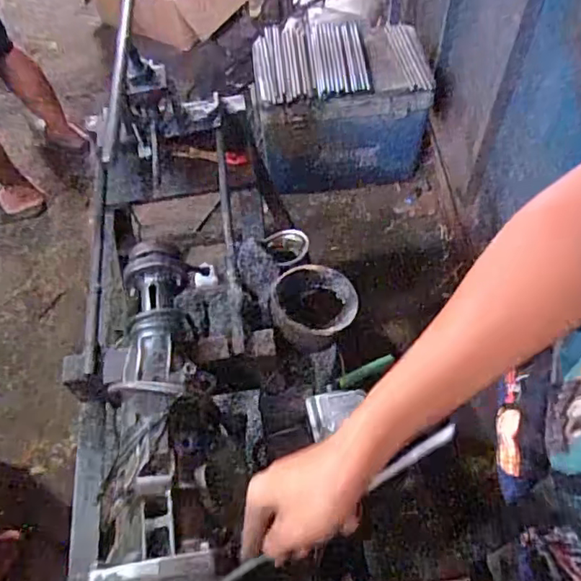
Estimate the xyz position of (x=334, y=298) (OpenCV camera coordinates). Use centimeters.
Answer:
(6.8, 1.2, 85.5)

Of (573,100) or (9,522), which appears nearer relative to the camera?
(573,100)

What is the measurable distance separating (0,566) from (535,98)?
1.570 meters

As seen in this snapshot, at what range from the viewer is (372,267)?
5.824 feet

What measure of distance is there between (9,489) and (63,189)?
1129mm

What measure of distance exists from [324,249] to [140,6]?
4.052 ft

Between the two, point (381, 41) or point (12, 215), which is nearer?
point (381, 41)

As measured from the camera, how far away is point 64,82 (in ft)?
8.253

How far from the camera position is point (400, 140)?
165.8cm

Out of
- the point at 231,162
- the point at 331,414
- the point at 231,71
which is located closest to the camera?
the point at 331,414

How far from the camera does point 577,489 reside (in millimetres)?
351

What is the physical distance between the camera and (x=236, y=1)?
2.315 metres

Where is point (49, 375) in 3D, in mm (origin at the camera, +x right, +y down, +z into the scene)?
(-710, 249, 1642)

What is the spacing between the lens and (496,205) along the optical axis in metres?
1.474

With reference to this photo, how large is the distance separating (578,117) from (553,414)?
882mm

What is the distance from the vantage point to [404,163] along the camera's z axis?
5.695ft

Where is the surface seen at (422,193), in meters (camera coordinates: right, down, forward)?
(0.422, -0.311, 1.791)

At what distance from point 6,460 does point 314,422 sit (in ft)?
3.578

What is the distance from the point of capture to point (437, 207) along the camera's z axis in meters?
1.788

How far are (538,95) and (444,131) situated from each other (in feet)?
1.894

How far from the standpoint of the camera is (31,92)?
1.802 m

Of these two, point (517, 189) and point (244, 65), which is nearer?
point (517, 189)

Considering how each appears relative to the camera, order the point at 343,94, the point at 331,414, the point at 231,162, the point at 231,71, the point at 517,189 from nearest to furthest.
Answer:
the point at 331,414 → the point at 231,162 → the point at 517,189 → the point at 343,94 → the point at 231,71
